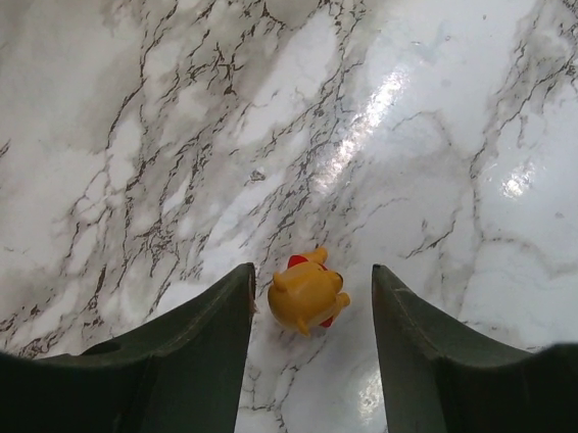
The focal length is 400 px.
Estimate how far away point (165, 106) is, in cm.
18.7
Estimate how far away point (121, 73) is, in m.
0.188
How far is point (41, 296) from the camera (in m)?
0.181
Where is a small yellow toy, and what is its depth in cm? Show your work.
Pixel: (304, 296)
Endpoints: (273, 312), (339, 274)
Size in the image = √((339 − 273)² + (312 − 274)²) = 76 px
True size ≈ 2.7 cm
Depth = focal length × true size / size in the image = 400 × 2.7 / 76 = 14.2 cm
